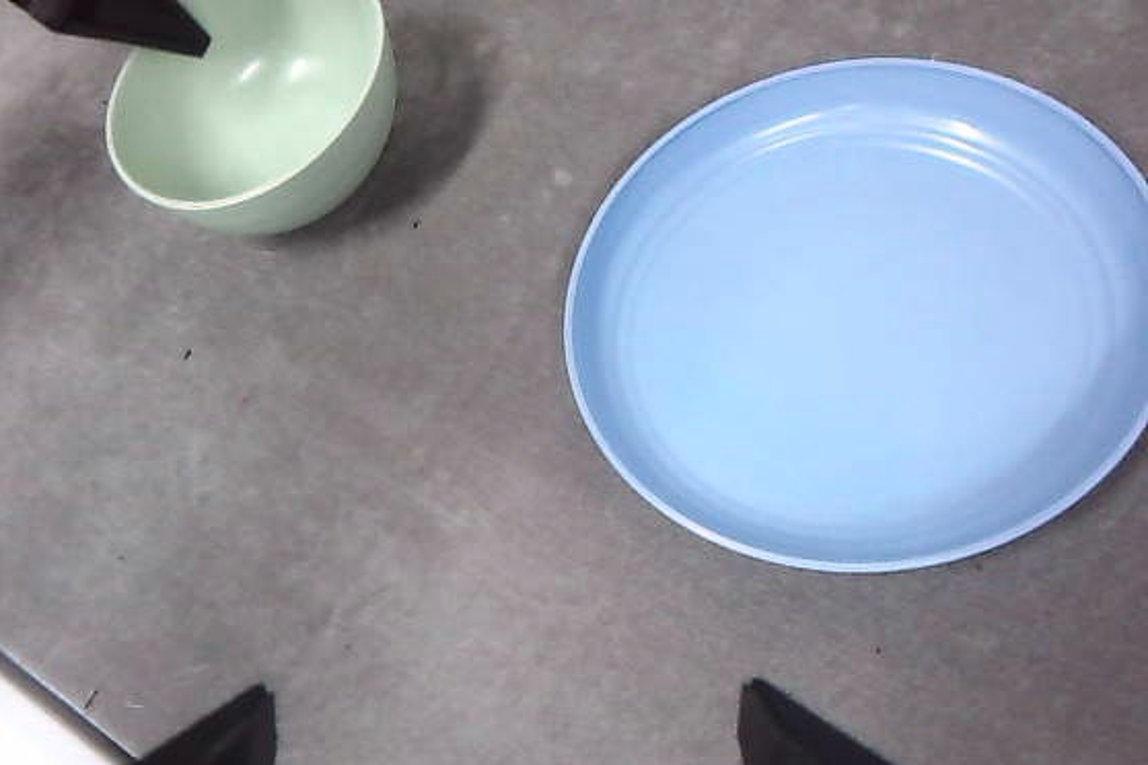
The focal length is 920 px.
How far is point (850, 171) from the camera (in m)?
0.36
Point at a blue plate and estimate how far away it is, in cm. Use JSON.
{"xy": [858, 309], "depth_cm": 34.5}
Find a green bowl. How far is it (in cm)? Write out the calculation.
Location: (254, 116)
Edges: (108, 118), (393, 118)
Span in the image = 393 - 108 = 285 px
True span ≈ 12.5 cm
Distance = focal length * true span / span in the image = 920 * 12.5 / 285 = 40.4 cm
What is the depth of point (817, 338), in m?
0.35
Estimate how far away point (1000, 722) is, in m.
0.29
